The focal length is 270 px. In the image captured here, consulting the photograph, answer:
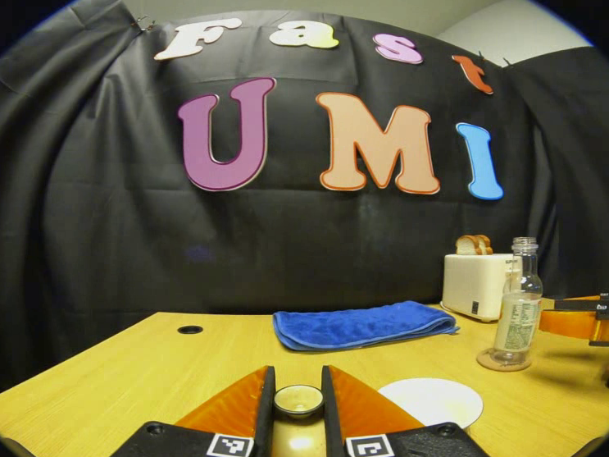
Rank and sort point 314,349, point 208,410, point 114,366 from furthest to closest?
point 314,349 > point 114,366 > point 208,410

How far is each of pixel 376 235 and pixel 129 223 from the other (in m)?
0.629

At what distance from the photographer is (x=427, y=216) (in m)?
0.657

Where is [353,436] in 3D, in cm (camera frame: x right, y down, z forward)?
(1.8, 8.2, 6.3)

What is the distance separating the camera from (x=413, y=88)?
2.284 ft

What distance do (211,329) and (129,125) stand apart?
2.112ft

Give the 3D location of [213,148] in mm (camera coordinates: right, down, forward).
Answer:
(-226, -236, 610)

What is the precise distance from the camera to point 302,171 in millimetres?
626

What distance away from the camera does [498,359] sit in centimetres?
24.4

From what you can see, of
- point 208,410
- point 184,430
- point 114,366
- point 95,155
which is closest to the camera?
point 184,430

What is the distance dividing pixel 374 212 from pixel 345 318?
12.38 inches

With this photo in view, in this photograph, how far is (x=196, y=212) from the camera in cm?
60.4

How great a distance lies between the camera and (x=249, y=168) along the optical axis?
0.612m

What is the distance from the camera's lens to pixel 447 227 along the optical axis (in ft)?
2.166

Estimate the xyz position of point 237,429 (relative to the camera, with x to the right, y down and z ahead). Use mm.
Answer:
(-24, 82, 66)

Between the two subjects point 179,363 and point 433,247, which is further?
point 433,247

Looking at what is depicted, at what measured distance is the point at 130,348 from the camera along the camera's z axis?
318 mm

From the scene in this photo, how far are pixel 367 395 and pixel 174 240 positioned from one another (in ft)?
1.992

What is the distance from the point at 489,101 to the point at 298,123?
2.680ft

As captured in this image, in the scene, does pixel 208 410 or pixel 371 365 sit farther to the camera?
pixel 371 365

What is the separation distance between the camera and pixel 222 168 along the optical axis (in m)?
0.608

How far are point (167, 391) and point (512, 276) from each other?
1.509ft
